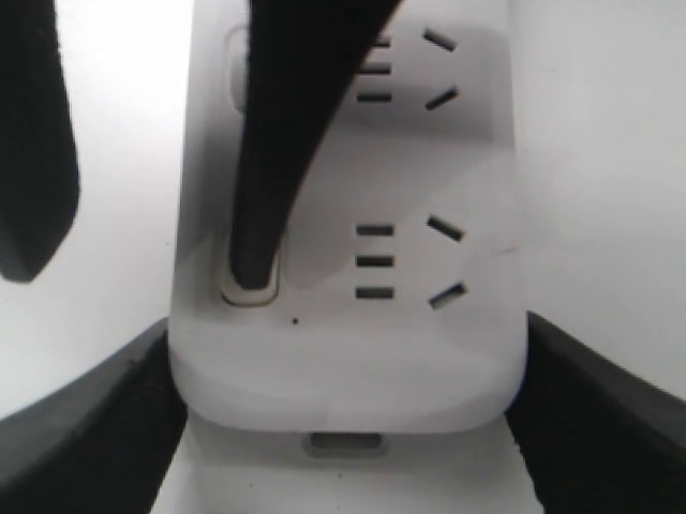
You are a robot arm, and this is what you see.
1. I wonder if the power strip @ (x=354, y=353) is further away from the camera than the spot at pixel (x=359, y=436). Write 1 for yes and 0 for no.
0
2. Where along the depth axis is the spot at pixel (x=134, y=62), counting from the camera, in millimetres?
150 millimetres
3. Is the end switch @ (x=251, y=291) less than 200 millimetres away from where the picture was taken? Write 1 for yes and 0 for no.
1
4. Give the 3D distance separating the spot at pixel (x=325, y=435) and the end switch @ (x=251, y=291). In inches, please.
1.8 inches
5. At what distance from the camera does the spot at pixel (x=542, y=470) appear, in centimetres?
10.2 centimetres
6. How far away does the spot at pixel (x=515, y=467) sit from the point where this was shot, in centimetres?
12.6 centimetres
